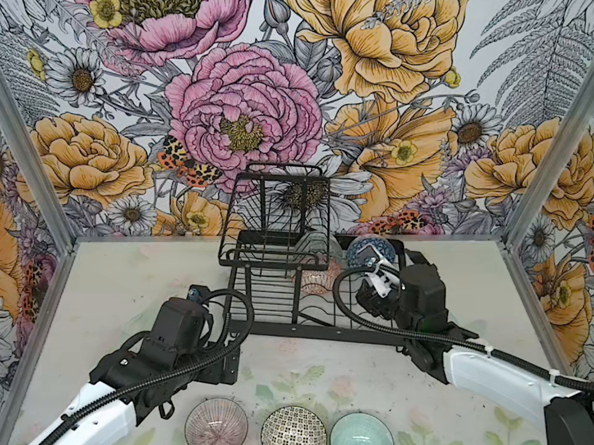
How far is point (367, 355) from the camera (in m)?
1.02
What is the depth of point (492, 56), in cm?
91.8
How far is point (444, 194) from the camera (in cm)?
118.1
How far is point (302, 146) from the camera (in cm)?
107.0
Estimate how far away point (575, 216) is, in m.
1.03
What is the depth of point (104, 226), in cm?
125.0
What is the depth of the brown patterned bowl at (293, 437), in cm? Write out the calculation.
True span ≈ 12.2 cm
Edges: (260, 437), (326, 437)
Apparent span = 326 - 260 = 66 px
Focal length ≈ 470 px
Distance from the camera = focal length * true span / apparent span = 470 * 12.2 / 66 = 86.9 cm
